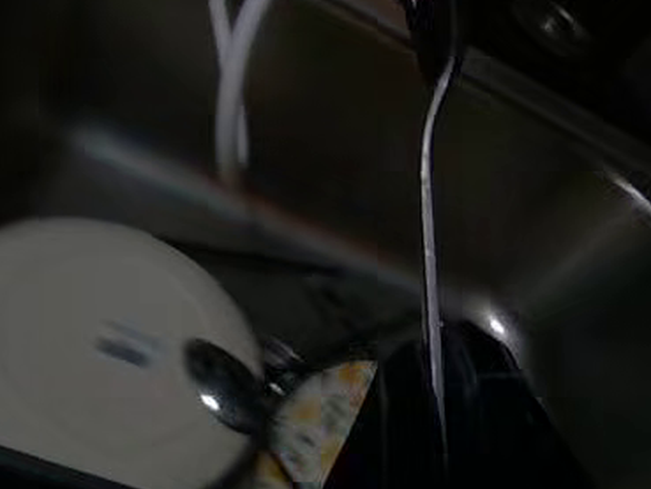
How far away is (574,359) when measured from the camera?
556 mm

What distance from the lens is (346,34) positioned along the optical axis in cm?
48.7

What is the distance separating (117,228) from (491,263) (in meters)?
0.300

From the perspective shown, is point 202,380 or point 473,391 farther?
point 202,380

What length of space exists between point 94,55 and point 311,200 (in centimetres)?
19.1

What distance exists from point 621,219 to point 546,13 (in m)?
0.171

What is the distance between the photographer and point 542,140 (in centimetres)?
51.9

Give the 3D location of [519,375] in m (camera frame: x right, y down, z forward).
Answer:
(0.025, 0.017, 0.092)

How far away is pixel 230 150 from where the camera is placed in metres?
0.388

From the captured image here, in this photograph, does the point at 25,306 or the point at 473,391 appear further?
the point at 25,306

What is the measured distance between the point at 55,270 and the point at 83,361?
6.2cm

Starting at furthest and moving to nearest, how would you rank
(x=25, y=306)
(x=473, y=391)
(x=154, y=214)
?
1. (x=154, y=214)
2. (x=25, y=306)
3. (x=473, y=391)

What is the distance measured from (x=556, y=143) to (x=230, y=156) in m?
0.258

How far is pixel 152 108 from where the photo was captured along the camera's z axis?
528 mm

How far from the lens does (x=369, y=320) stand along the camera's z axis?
0.585 m

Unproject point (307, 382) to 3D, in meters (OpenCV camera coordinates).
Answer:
(-0.011, 0.094, 0.495)

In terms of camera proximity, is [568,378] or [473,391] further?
[568,378]

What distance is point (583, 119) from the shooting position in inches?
20.92

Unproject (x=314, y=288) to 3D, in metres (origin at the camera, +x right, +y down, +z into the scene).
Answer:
(-0.008, 0.035, 0.583)

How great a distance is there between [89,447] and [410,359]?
0.334 metres

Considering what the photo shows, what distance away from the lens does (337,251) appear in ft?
1.967

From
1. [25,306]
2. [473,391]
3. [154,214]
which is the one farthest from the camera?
[154,214]

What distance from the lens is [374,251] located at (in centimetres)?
60.3
